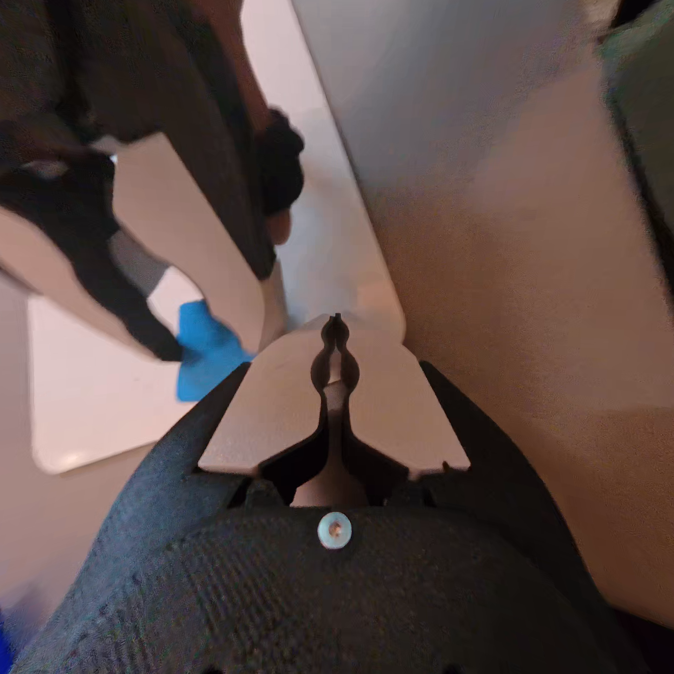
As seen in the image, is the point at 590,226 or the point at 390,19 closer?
the point at 590,226

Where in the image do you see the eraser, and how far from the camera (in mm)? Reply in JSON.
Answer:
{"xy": [204, 350], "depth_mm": 136}

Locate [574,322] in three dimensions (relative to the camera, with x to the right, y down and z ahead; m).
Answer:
(0.107, -0.006, 0.127)

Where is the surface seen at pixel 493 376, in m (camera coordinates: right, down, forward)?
(0.072, 0.018, 0.131)

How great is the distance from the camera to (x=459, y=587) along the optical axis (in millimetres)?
44

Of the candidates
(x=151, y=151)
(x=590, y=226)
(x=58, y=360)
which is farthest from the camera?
(x=58, y=360)

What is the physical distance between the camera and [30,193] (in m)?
0.078

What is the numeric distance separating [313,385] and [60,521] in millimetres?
190

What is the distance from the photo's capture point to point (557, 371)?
0.412 feet

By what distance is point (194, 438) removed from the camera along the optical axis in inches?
2.75

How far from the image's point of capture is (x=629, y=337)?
0.401 feet

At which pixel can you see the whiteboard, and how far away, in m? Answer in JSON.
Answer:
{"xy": [91, 401], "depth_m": 0.170}

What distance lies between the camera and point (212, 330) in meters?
0.136

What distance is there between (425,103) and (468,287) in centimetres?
11.0

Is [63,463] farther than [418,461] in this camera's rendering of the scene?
Yes

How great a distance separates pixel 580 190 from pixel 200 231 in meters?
0.170

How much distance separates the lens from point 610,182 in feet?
0.439

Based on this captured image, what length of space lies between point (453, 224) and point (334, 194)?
0.221 ft

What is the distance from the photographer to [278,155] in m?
0.084
